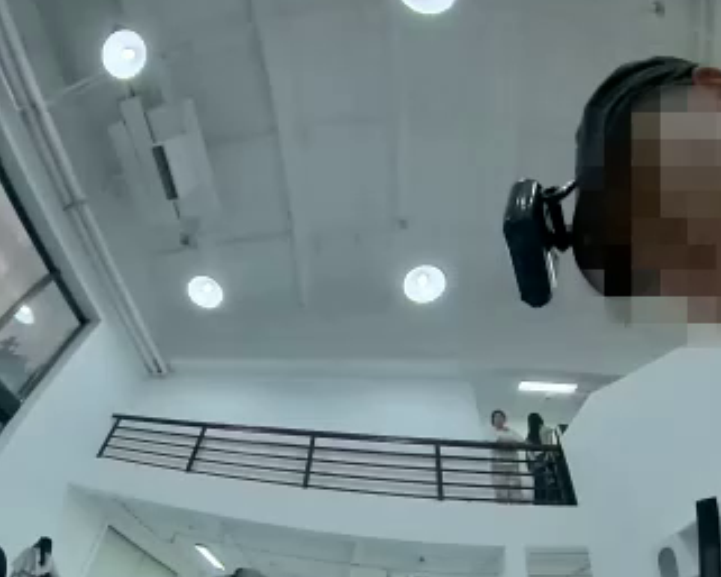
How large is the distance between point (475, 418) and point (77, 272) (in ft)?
18.726

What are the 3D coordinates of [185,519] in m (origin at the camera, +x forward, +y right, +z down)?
(3.008, -1.972, 2.716)

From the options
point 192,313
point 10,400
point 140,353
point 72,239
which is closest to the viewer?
point 10,400

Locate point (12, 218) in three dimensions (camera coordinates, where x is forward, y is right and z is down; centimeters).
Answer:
(292.7, -406.8, -125.4)

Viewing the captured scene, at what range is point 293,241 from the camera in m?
5.104

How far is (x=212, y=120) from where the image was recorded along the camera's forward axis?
422.8cm

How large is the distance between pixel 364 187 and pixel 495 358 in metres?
3.590

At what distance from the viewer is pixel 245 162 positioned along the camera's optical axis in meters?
4.548

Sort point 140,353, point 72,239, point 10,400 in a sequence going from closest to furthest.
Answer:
point 10,400
point 72,239
point 140,353

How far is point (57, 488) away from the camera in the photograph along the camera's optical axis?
8.147 ft

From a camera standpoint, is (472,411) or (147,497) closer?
(147,497)

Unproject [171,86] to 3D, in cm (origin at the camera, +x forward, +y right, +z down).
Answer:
(391.8, -215.2, -278.2)

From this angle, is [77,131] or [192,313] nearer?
[77,131]

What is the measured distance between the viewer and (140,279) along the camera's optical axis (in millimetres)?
4941

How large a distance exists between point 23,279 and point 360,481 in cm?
495.1

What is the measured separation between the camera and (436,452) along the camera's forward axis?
3.901 meters

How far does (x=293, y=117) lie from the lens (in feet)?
14.355

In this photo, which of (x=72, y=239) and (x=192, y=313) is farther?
(x=192, y=313)

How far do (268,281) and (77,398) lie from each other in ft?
11.016

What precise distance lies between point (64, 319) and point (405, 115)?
530.8 cm

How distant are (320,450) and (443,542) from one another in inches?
68.93

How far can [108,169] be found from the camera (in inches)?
163.42

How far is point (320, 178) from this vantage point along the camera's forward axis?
4773 millimetres
